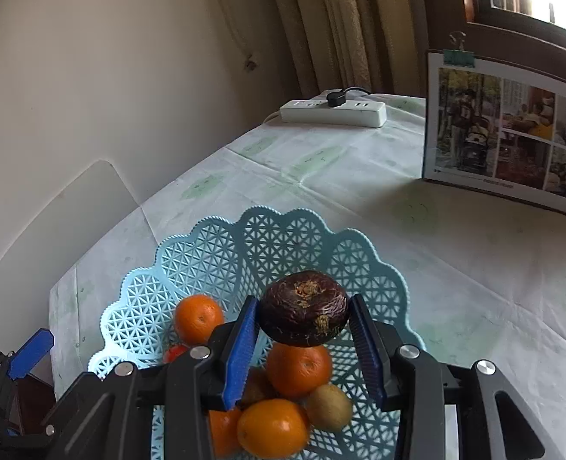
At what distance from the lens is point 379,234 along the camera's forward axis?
0.222 meters

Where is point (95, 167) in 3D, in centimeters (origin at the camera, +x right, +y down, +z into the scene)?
(-47.6, -15.6, 52.9)

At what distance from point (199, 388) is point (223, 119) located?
2.445 feet

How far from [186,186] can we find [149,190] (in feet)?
1.167

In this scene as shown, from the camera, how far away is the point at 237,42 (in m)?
0.600

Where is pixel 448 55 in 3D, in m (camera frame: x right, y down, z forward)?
(0.155, -0.172, 0.176)

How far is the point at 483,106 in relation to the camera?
0.181 metres

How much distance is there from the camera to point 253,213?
0.660 feet

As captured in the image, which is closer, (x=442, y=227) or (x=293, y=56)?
(x=442, y=227)

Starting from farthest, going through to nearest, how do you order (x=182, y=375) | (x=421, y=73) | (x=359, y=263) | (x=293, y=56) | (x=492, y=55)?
(x=293, y=56)
(x=421, y=73)
(x=492, y=55)
(x=359, y=263)
(x=182, y=375)

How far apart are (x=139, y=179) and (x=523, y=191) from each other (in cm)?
77.9

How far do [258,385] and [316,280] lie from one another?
7.7 cm

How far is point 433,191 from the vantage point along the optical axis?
0.240 metres

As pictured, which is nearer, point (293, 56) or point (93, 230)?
point (93, 230)

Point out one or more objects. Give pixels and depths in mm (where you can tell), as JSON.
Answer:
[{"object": "dark purple-brown wrinkled fruit", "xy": [304, 316], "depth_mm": 100}, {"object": "kiwi", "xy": [328, 406], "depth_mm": 109}, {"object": "clipped photo board", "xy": [530, 139]}, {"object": "light blue lattice basket", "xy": [263, 225], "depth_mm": 201}]

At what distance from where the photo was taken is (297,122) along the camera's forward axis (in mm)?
440

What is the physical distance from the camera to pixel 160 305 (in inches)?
7.70

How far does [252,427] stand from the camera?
0.102 m
